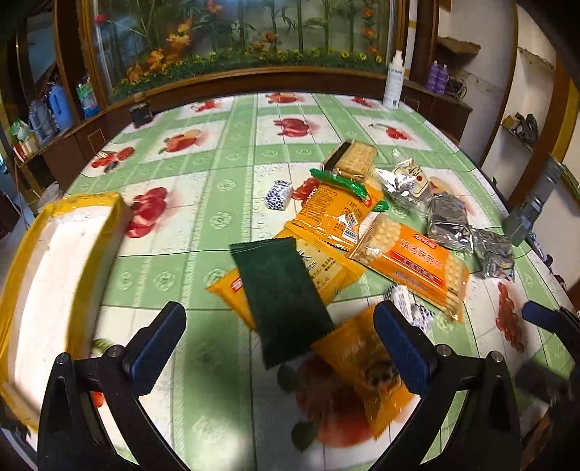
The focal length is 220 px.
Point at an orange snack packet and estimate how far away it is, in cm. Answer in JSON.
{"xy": [333, 215], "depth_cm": 19.9}
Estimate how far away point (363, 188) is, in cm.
19.8
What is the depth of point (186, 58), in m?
0.851
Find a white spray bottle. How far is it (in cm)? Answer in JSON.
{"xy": [393, 89], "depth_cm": 42.8}
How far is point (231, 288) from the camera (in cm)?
15.8
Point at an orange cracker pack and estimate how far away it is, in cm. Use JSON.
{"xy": [401, 254], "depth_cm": 16.7}
